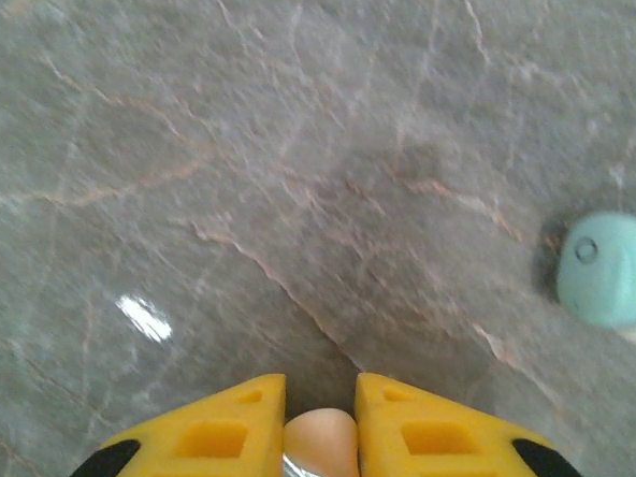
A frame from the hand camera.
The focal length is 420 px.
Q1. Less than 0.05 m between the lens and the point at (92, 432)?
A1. No.

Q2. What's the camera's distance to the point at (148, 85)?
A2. 9.3 cm.

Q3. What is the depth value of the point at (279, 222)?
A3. 9.2 cm.

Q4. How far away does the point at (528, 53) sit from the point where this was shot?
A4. 8.3 cm.

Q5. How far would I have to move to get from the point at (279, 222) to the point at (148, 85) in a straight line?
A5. 4.2 cm.

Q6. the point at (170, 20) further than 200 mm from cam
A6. No.

